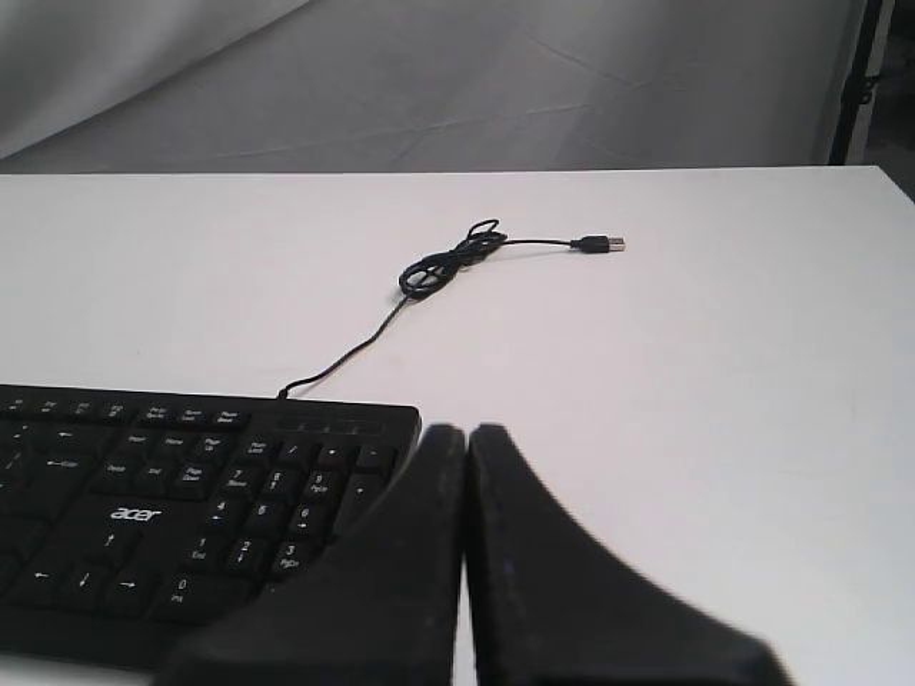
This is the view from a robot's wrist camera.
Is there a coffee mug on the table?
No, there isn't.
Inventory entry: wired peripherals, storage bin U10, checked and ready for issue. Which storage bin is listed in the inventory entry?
U10
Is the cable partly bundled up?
Yes, part of the black cable is gathered into a looped bundle.
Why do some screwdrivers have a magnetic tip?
A magnetic tip holds steel screws in place so they don't drop while you're driving them.
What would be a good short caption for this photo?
Black wired keyboard on a white table
how far do my fingers have to go to hit the keyboard at (188, 516), each way
Measure in cm.
left: 11.3; down: 11.1; forward: 15.1
